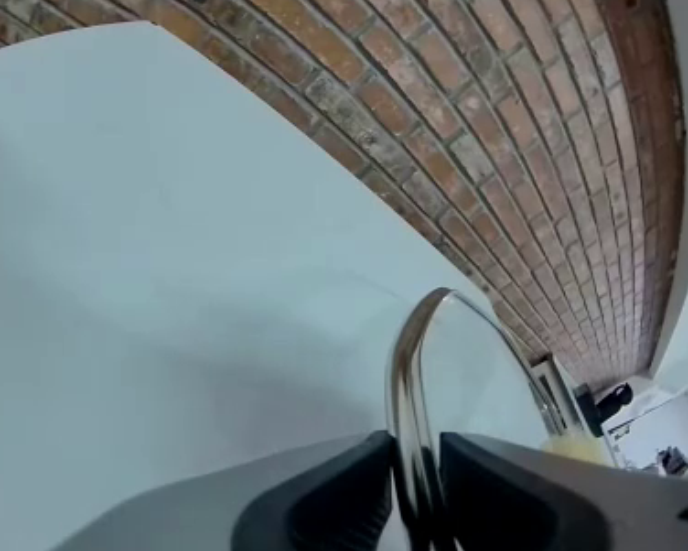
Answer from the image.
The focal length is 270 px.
> need distance the brick wall seen at column 430, row 50 to the point at column 346, row 107
Round it. Tell me briefly.
Best guess: 7 inches.
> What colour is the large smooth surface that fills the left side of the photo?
White or pale blue-grey
> Identify whichever of the point at column 299, row 361 and the brick wall seen at column 430, row 50 lies farther from the camera. Answer in a sentence.
I'd go with the brick wall seen at column 430, row 50.
> I want to know how far the point at column 377, row 107 is from the point at column 235, row 176. Round it. Tell me briefly.
13 inches
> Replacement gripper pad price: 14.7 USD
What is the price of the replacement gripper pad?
The replacement gripper pad costs 14.7 USD.
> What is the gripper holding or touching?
A shiny, curved metallic rim or band
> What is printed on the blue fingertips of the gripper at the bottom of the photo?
The gripper's fingertips are black, not blue, and no print can be seen on them.
